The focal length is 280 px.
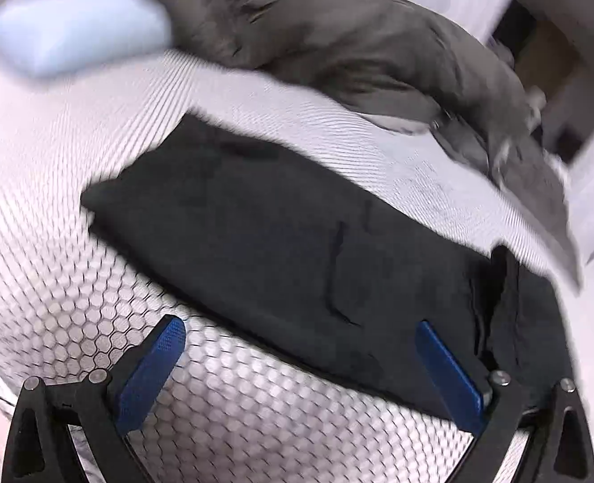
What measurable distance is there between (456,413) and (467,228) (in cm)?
40.4

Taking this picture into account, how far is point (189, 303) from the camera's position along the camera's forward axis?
16.0cm

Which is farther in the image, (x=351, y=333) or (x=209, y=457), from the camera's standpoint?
(x=351, y=333)

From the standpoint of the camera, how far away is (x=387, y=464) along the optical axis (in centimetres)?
13.2

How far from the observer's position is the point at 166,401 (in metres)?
0.119

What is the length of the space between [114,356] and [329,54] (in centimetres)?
55.8

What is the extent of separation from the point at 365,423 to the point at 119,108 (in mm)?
403

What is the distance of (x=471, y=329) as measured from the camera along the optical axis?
0.212 m

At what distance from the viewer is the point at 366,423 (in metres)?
0.151

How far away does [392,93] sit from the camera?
530 mm

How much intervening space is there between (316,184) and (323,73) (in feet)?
1.226

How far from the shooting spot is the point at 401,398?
163 mm

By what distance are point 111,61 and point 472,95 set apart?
859 mm

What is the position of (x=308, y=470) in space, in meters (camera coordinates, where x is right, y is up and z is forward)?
(0.007, -0.135, 0.119)

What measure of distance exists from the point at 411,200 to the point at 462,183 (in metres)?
0.255

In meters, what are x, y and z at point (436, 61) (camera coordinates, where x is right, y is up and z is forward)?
(0.367, 0.476, 0.538)

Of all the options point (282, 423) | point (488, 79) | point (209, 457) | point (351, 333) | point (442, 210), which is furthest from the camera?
point (488, 79)

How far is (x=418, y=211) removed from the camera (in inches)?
14.12

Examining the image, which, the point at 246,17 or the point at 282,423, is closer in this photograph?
the point at 282,423

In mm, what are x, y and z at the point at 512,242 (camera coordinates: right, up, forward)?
(456, -2, 446)

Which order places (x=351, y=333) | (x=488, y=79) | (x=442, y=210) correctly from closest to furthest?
(x=351, y=333) → (x=442, y=210) → (x=488, y=79)

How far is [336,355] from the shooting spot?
0.546 ft

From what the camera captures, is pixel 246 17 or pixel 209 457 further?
pixel 246 17
